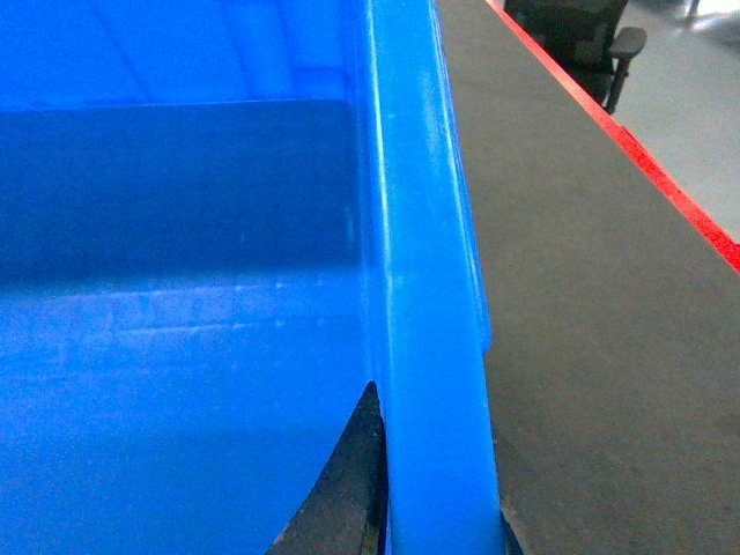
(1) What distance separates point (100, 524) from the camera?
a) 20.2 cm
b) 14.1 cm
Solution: a) 20.2 cm
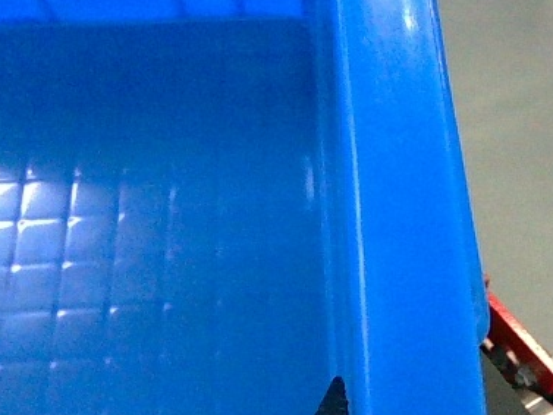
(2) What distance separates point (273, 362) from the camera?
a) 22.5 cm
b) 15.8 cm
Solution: a) 22.5 cm
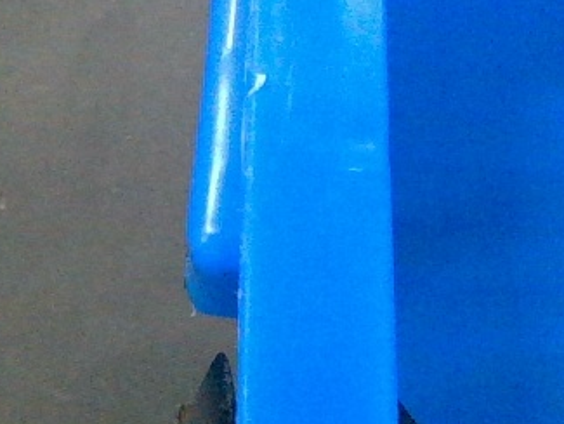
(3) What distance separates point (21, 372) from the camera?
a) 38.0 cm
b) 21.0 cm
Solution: a) 38.0 cm
